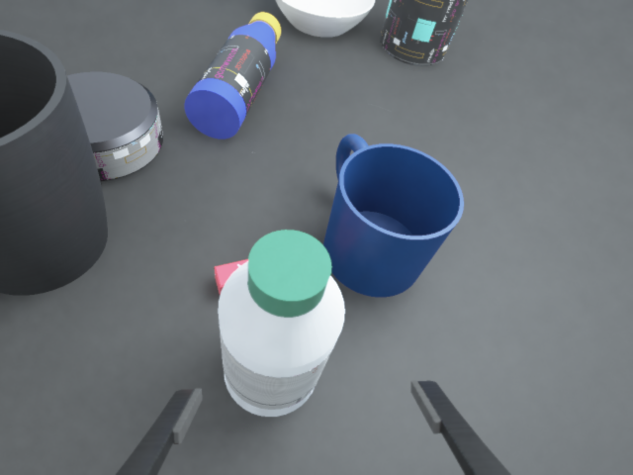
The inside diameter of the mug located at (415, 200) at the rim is 6.8cm.
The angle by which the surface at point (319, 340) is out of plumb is 32°.
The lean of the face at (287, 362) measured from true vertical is 30°.
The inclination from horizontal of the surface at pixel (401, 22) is 90°.
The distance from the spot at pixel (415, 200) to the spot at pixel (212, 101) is 16.4cm.
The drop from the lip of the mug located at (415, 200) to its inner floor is 6.2cm.
